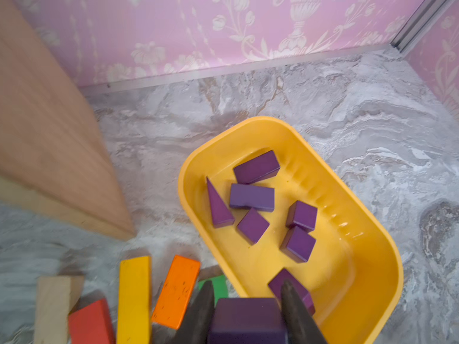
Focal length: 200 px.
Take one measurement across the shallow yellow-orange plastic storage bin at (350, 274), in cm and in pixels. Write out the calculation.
Physical span ≈ 16.1 cm
Edges: (237, 291), (349, 189)
Span in pixels = √((349 − 237)² + (291 − 189)²) = 151 px
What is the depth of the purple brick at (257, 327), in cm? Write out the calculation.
Physical span ≈ 2.7 cm
Edges: (210, 327), (285, 327)
Span in pixels = 285 − 210 = 75 px
Distance from the camera = focal length × physical span / span in pixels = 200 × 2.7 / 75 = 7.2 cm
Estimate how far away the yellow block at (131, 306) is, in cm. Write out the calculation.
Physical span ≈ 3.1 cm
Edges: (118, 306), (149, 306)
Span in pixels = 149 − 118 = 31 px
Distance from the camera = focal length × physical span / span in pixels = 200 × 3.1 / 31 = 20.0 cm
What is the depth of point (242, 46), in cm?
37.8
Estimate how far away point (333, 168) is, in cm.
32.5
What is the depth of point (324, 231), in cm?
27.9
